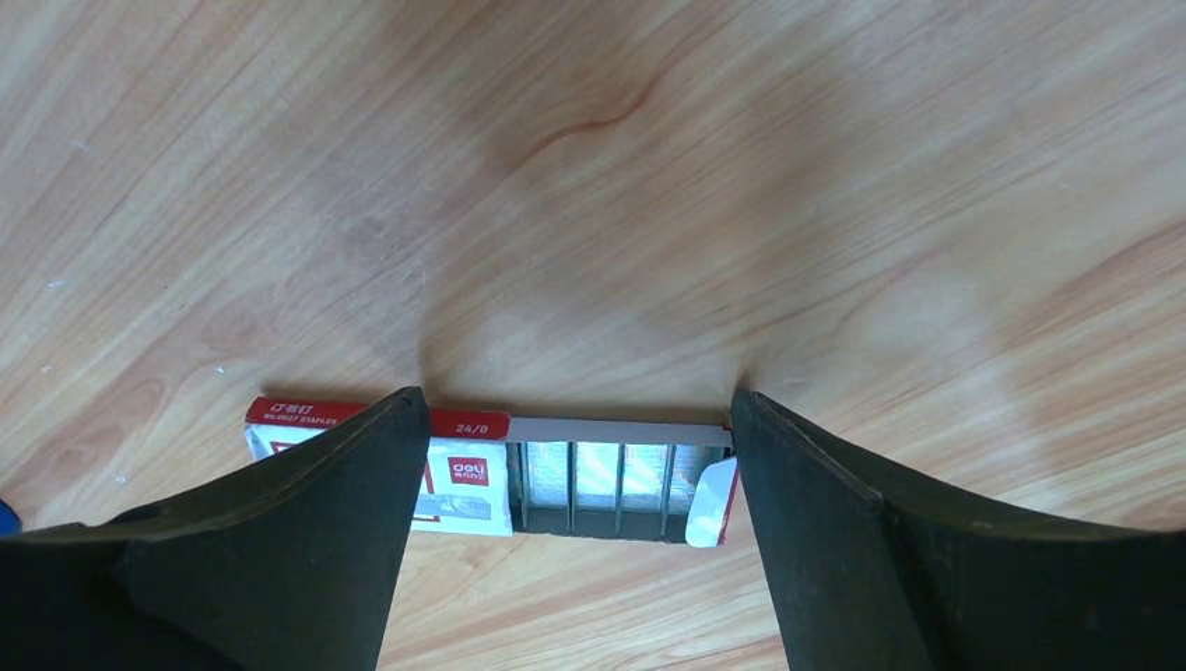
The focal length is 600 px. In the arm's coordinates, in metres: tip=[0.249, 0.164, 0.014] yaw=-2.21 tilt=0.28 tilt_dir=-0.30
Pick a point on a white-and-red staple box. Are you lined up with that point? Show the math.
White-and-red staple box: pixel (558, 475)
Going straight down, the gripper lands at: (565, 395)
Offset right in the image ≈ -0.002 m
Offset up in the image ≈ -0.024 m
Image right, in the arm's axes = (cos(yaw), sin(yaw)) = (cos(-2.21), sin(-2.21)) = (-0.597, -0.803)
Image up, in the arm's axes = (-sin(yaw), cos(yaw)) = (0.803, -0.597)
Move = offset right · image right + offset up · image up = -0.002 · (-0.597, -0.803) + (-0.024) · (0.803, -0.597) = (-0.018, 0.016) m
Target = tip + move = (0.249, 0.164) + (-0.018, 0.016) = (0.231, 0.180) m
Length of the move = √((-0.018)² + 0.016²) = 0.024 m
Lined up (within 0.02 m)? 0.024 ≥ 0.02, so no
